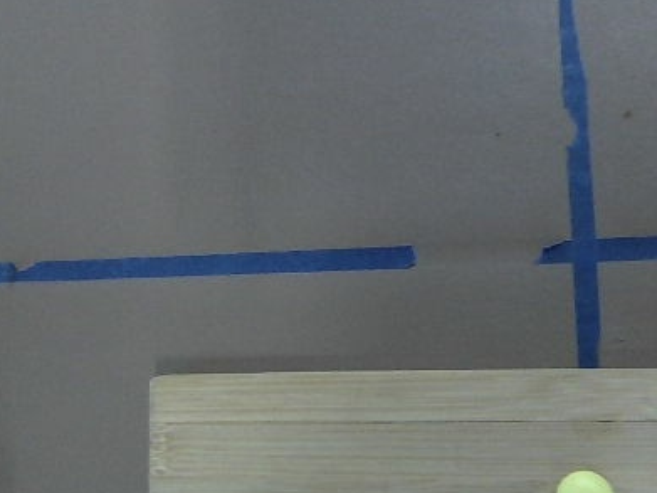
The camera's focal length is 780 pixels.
Query: how far away is point column 42, row 259 from the camera in this shot
In metres, please. Leave out the unit.
Result: 0.385
Query: Depth reading at point column 367, row 128? In metres, please. Leave out the unit.
Result: 0.351
Query: Quick one: depth of point column 311, row 197? In metres, please. Leave out the unit.
Result: 0.355
Query: i need the depth for point column 264, row 313
In metres, please. Leave out the unit.
Result: 0.356
Query: Find the distance between point column 316, row 162 and the camera. In metres, please. Leave out the unit.
Result: 0.355
Query: camera to point column 130, row 246 distance pls
In metres, please. Leave out the unit.
Result: 0.374
Query: How far is point column 264, row 313 from point column 42, row 259? In metres, please. Leave out the unit.
Result: 0.116
